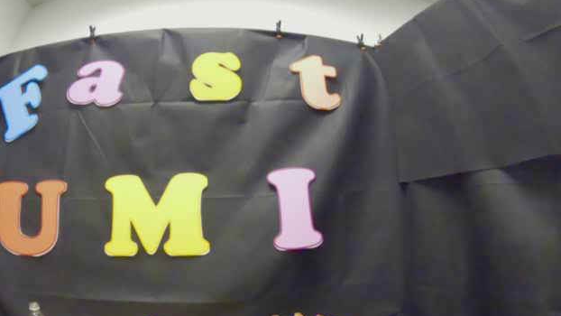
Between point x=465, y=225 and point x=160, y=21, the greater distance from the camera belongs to point x=160, y=21.
